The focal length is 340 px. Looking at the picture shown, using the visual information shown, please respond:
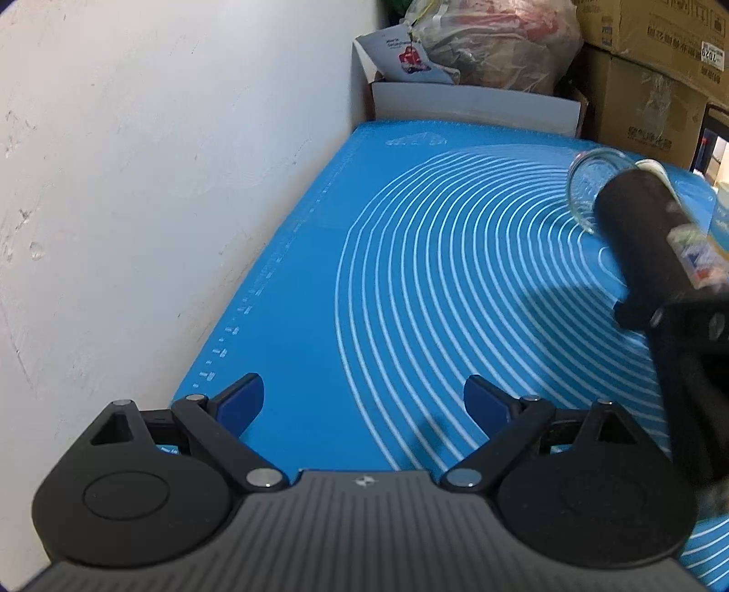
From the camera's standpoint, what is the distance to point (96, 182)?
5.17 inches

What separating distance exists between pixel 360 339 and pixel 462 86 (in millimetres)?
467

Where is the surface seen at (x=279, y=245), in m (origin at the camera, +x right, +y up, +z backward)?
(-0.077, 0.045, -0.290)

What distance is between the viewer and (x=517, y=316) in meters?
0.211

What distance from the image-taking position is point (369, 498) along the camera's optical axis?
55 millimetres

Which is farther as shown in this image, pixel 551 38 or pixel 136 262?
pixel 551 38

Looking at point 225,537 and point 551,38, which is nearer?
point 225,537

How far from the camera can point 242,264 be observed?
28.0cm

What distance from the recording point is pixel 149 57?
0.137 metres

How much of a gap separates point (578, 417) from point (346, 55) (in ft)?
1.794

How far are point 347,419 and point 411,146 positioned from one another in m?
0.375

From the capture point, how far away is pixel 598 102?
1.492ft

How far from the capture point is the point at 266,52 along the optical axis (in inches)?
9.84

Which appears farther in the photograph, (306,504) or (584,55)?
(584,55)

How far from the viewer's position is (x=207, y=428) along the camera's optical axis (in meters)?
0.076

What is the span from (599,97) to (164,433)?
74.5cm

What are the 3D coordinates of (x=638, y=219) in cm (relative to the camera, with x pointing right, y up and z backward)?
(14.4, 4.1, -13.3)

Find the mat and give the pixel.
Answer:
(410,255)
